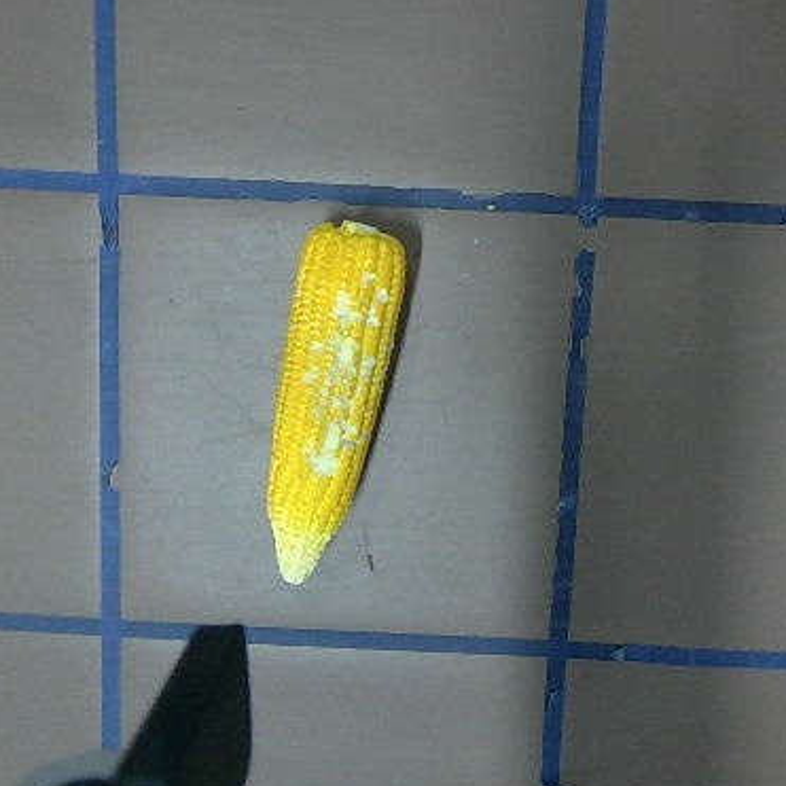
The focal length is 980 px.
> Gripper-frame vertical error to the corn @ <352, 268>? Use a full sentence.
The gripper's vertical error to the corn @ <352, 268>, expressed in its own frame, is 1.4 inches up.
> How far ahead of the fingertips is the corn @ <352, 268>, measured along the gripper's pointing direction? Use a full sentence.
Ignoring sideways offset, the corn @ <352, 268> is ahead of the fingertips along the approach axis by 11.7 inches.
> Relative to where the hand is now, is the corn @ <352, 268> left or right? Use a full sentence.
In the photo, the corn @ <352, 268> is found to the left of the gripper.
